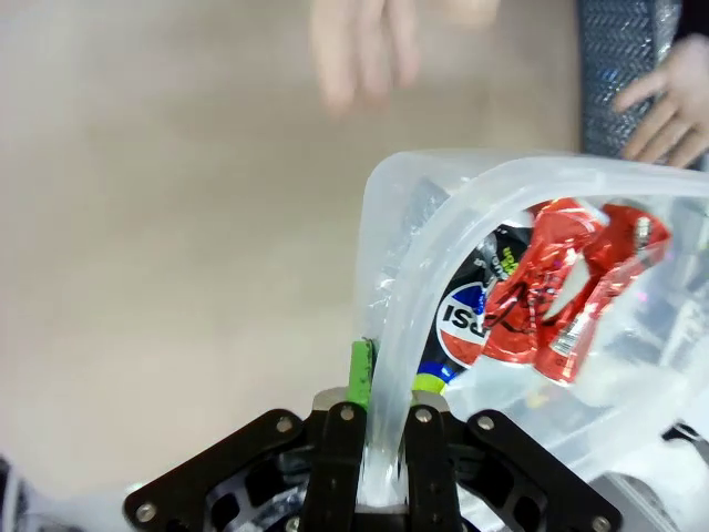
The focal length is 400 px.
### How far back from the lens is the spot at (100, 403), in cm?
38.0cm.

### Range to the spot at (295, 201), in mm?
372mm.

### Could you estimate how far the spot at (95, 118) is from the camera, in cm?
26.6cm.

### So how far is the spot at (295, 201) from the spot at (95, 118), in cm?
19.9cm.

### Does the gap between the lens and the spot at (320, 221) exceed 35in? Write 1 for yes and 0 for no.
0

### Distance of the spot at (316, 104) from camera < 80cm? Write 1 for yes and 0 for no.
1

